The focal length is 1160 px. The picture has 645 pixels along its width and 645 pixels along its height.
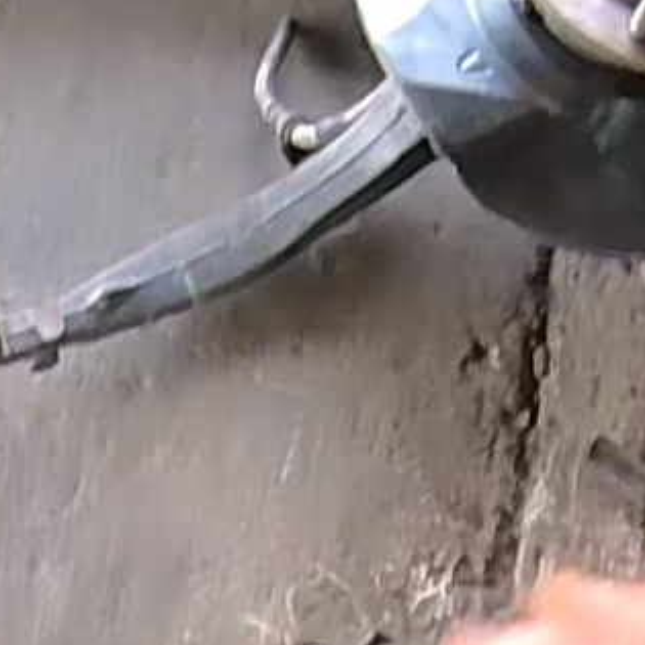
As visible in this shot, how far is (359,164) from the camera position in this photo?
632mm

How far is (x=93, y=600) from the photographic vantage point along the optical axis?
61.8cm

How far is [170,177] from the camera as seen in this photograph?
71.7 centimetres

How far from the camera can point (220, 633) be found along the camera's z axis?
1.980 ft

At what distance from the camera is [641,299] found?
0.65 metres

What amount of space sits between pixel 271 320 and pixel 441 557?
0.17m

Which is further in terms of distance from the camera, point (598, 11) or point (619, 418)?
point (619, 418)

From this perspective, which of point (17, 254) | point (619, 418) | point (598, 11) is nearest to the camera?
point (598, 11)

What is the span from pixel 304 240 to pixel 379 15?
0.423ft

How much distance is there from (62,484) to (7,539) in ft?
0.13

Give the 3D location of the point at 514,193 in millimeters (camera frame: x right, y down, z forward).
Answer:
(100, -67, 604)

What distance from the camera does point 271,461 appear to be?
0.64 m

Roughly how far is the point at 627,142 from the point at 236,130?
0.24 meters

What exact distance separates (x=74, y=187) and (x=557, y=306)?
29.6 cm

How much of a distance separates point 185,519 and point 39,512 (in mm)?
78

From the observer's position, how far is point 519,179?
0.60m

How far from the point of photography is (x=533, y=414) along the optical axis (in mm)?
635

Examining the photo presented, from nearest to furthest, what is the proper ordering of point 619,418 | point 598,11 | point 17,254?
point 598,11
point 619,418
point 17,254

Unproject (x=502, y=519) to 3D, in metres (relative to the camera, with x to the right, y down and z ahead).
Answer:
(0.097, 0.106, 0.614)

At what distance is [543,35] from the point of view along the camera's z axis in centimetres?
59.7

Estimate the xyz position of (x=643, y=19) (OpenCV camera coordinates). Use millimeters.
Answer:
(153, -144, 551)

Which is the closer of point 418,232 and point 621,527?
point 621,527
